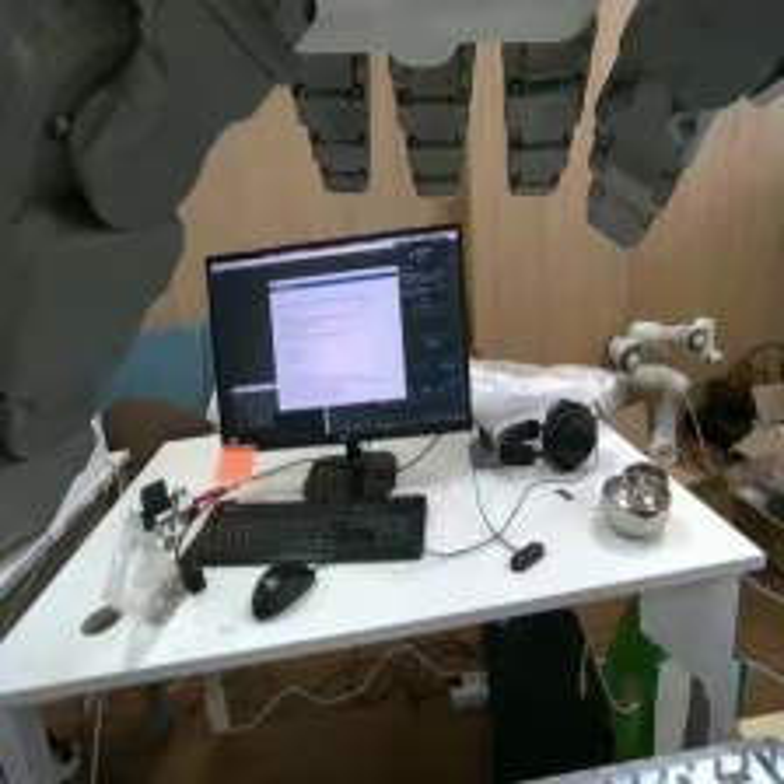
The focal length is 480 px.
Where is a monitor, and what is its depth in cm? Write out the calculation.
Location: (355, 341)
Edge pixels: (218, 375), (466, 356)
Size in the image = √((466 - 218)² + (375 - 356)²) = 249 px
Real size ≈ 52.8 cm
Depth = focal length × real size / size in the image = 480 × 52.8 / 249 = 101.8 cm
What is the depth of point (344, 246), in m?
0.994
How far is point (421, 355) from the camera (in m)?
1.003
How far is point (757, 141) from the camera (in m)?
2.666
